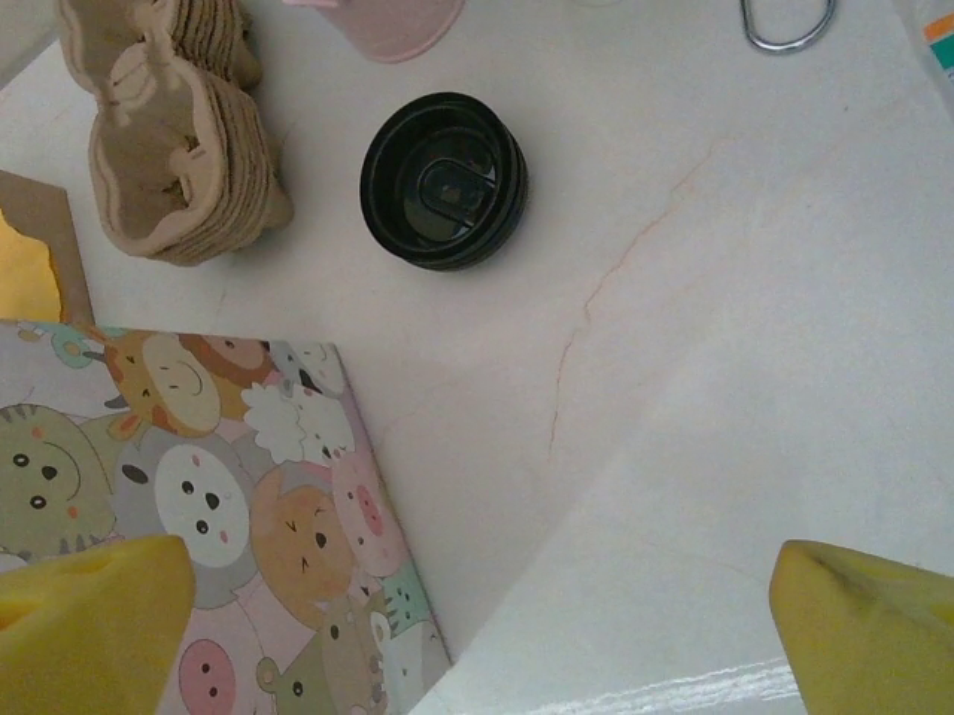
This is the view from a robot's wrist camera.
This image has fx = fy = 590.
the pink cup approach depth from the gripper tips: 317 millimeters
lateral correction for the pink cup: Left 53 millimeters
